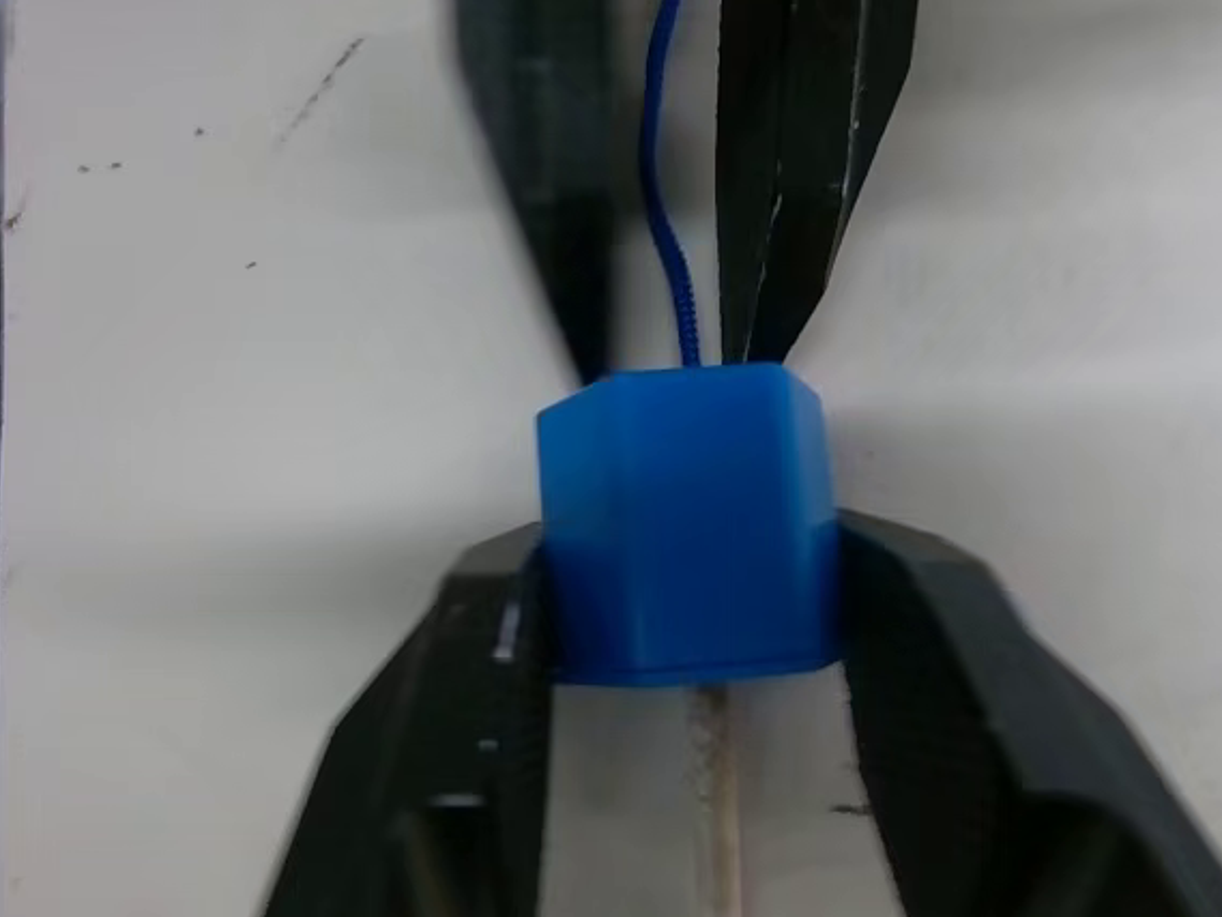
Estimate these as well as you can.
> Estimate the blue block's real width, not how big it looks in the image. Use metres. Just the number.
0.030
> how far away is the blue block from the camera in this shot
Use metres. Just the number.
0.081
